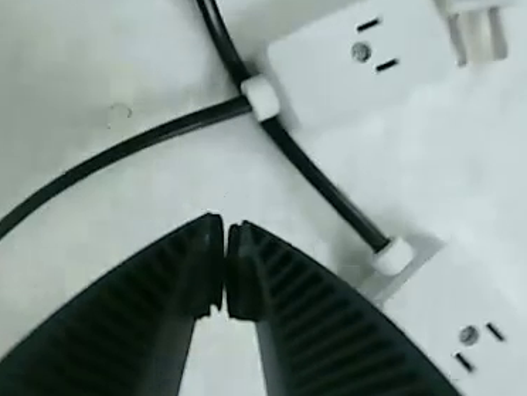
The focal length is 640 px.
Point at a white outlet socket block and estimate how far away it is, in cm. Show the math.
Position in the image: (357, 60)
Endpoints: (280, 97), (443, 21)
Size in the image = sqrt((443 - 280)**2 + (97 - 21)**2) = 180 px
Actual size ~ 5.1 cm
Depth = focal length * actual size / size in the image = 640 * 5.1 / 180 = 18.1 cm
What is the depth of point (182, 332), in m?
0.11
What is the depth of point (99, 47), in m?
0.19
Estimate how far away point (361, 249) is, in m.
0.20
